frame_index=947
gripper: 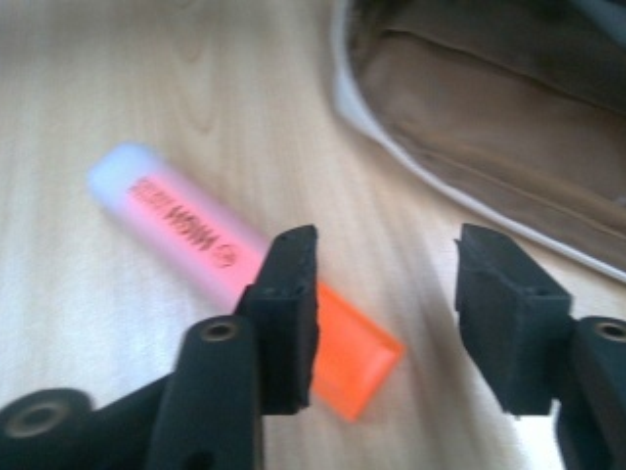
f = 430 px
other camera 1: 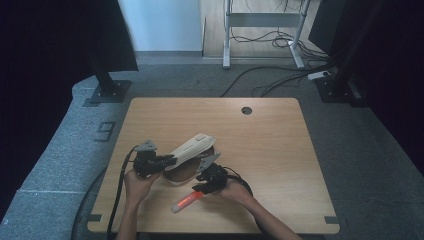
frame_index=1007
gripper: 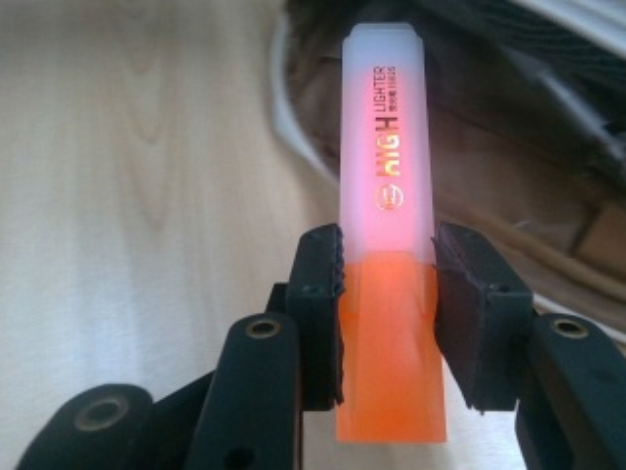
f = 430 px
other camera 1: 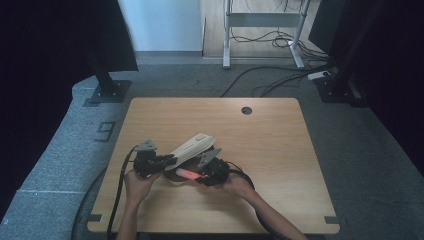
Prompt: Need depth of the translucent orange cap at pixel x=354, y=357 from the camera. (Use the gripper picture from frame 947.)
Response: Depth: 4 inches.

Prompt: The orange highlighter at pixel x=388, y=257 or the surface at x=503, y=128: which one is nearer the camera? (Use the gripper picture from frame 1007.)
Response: Looks like the orange highlighter at pixel x=388, y=257.

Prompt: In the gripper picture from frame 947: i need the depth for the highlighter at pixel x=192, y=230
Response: The camera is 5 inches from the highlighter at pixel x=192, y=230.

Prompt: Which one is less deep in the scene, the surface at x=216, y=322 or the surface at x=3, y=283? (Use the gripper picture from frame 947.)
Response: Looks like the surface at x=216, y=322.

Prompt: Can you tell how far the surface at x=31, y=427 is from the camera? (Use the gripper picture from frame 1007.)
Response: Roughly 5 inches from the viewpoint.

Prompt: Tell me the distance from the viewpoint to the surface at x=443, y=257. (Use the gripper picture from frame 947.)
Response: Roughly 5 inches.

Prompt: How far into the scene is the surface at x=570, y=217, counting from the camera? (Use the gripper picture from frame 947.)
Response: Depth: 5 inches.

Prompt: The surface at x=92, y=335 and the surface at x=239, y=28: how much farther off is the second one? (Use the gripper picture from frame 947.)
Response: 2 inches.

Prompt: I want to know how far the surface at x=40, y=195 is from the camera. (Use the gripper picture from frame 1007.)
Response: It's 7 inches away.

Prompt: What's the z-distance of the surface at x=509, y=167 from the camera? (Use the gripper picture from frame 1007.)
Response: Depth: 6 inches.

